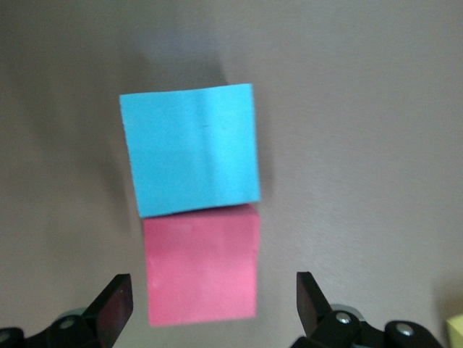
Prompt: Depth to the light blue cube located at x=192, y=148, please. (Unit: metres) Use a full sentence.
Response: Seen from the camera, the light blue cube located at x=192, y=148 lies at a depth of 0.134m.

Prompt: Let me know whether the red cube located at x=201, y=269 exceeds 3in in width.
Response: no

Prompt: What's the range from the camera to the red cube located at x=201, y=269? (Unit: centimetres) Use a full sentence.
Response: The red cube located at x=201, y=269 has a depth from the camera of 14.7cm.

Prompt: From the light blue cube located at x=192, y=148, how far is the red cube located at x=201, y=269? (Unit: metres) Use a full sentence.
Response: The 3D distance between the light blue cube located at x=192, y=148 and the red cube located at x=201, y=269 comes to 0.064m.

